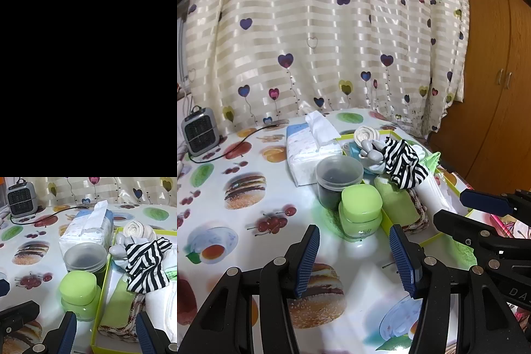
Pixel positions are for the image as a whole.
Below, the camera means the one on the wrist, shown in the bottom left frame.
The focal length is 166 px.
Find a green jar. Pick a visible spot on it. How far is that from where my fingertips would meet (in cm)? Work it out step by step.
Where the fingertips would meet: at (105, 320), depth ≈ 12.9 cm
Green jar: at (78, 296), depth ≈ 20.2 cm
Forward = object depth - fingertip depth = 20.2 - 12.9 = 7.3 cm
Right of the fingertips ≈ -3.3 cm
Down from the fingertips ≈ -1.0 cm
Distance = sqrt(forward^2 + right^2 + down^2) = sqrt(7.3^2 + (-3.3)^2 + (-1.0)^2) = 8.1 cm
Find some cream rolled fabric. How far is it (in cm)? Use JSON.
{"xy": [136, 229], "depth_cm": 28.6}
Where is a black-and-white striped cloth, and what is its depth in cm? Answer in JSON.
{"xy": [146, 266], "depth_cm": 21.3}
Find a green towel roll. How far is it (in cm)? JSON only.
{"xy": [119, 304], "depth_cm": 21.9}
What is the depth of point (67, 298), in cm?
20.7
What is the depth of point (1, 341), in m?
0.088
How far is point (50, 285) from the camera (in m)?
0.299
